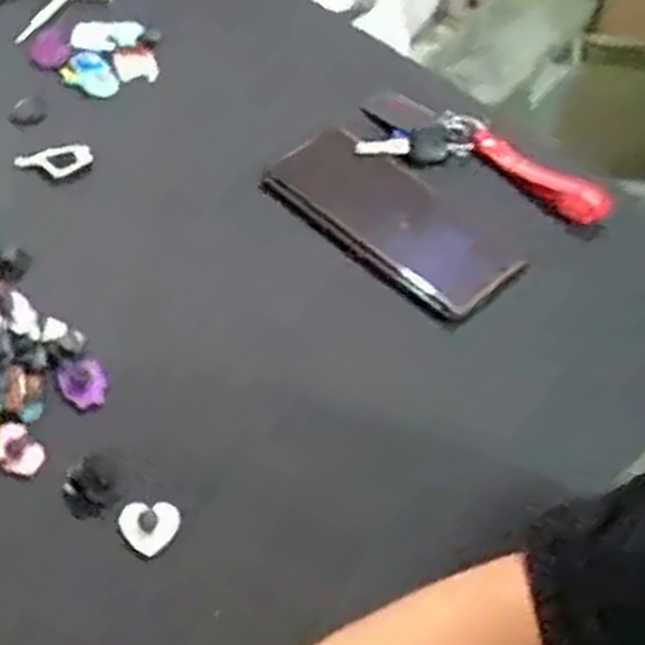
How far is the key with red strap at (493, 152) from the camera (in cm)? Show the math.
Edge pixels: (358, 142), (604, 221)
Actual size ≈ 17.1 cm
Size in the image = √((604 − 358)² + (221 − 142)²) = 258 px
Focal length ≈ 990 px
Depth = focal length × actual size ÷ size in the image = 990 × 17.1 ÷ 258 = 65.6 cm
